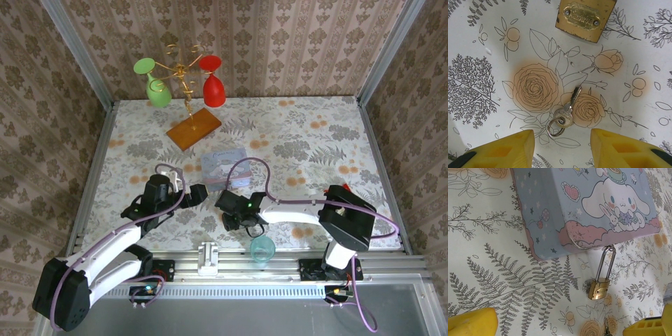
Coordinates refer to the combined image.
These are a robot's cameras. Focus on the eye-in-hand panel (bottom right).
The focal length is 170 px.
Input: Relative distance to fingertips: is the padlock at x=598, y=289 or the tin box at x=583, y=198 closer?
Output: tin box
